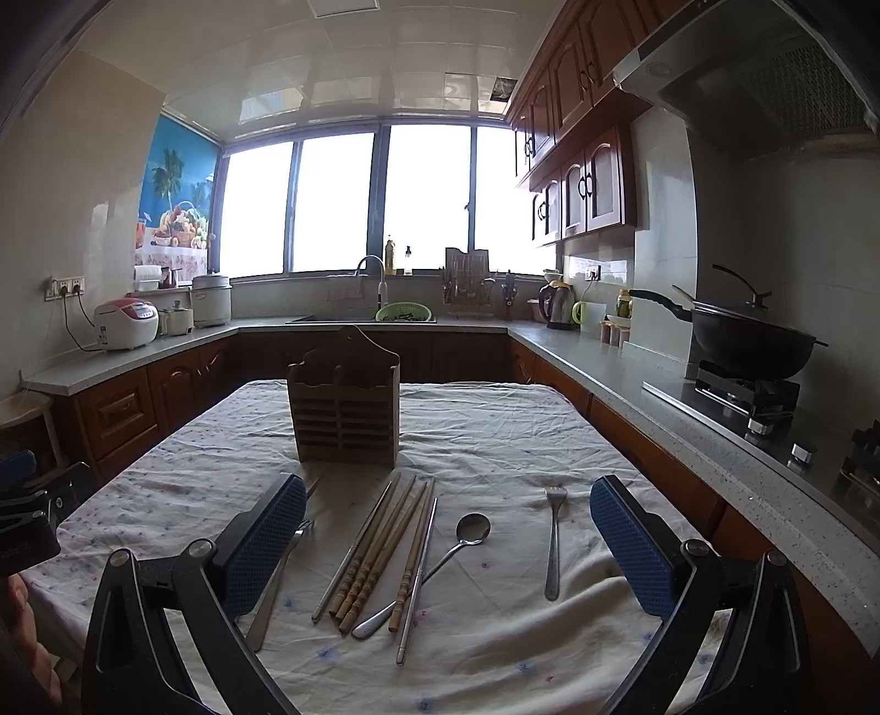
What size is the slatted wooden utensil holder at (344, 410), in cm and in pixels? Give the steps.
Physical size ≈ 18.9 cm
Edges: (343, 328), (343, 462)
Size in pixels = 462 - 328 = 134 px
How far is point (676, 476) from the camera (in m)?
0.404
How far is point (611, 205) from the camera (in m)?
1.036
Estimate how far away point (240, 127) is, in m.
1.676
